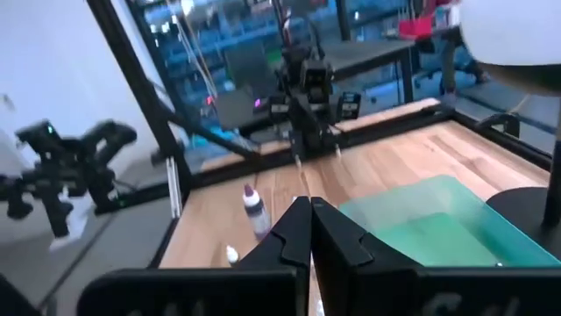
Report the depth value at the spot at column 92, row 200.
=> 76.6 cm
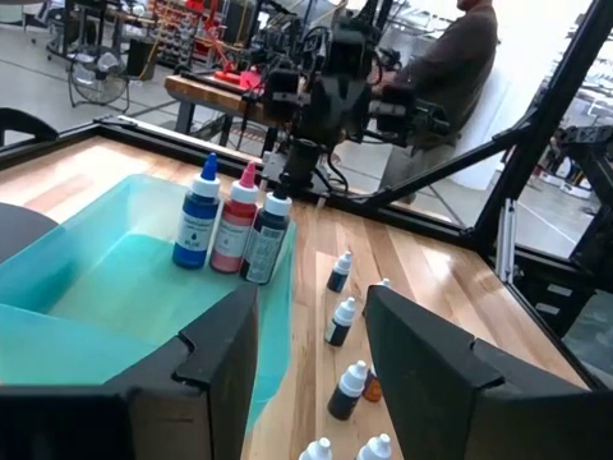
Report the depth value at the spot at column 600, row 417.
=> 4.1 cm
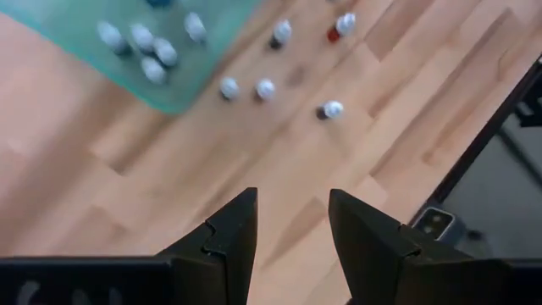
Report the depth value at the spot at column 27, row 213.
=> 27.5 cm
